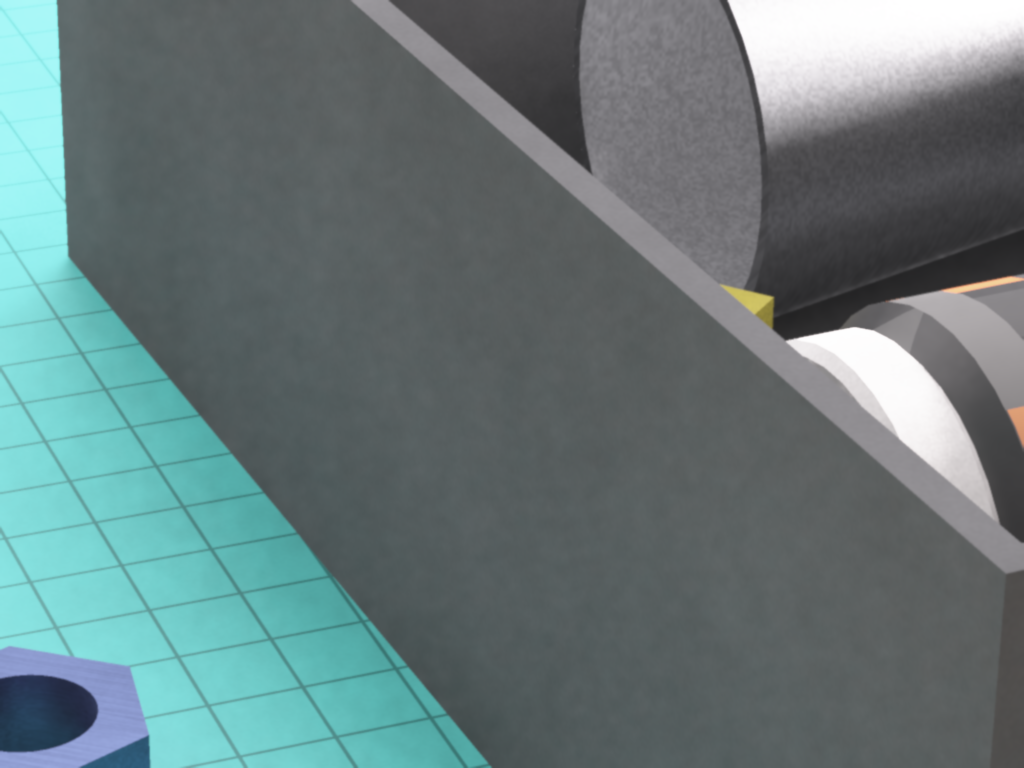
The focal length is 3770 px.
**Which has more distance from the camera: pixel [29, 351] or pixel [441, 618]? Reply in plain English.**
Between pixel [441, 618] and pixel [29, 351], the more distant from the lens is pixel [29, 351].

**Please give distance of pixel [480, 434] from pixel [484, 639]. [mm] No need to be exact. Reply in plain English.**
Measured in 3D, the distance from pixel [480, 434] to pixel [484, 639] is 39 mm.

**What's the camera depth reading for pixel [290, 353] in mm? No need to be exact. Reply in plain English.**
Relative to the camera, pixel [290, 353] sits at a depth of 711 mm.

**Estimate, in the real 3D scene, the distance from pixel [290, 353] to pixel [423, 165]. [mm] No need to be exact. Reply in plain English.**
Measured point to point, pixel [290, 353] and pixel [423, 165] are 89 mm apart.

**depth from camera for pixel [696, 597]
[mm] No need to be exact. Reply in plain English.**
From the viewpoint of this photo, pixel [696, 597] is 563 mm away.

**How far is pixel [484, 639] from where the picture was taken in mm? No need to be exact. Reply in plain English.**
The camera is separated from pixel [484, 639] by 646 mm.

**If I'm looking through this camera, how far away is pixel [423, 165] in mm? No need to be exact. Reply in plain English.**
Measured from the camera, pixel [423, 165] is 632 mm away.

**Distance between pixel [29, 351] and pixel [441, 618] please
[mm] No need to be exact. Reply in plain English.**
Going straight from pixel [29, 351] to pixel [441, 618] covers 166 mm.

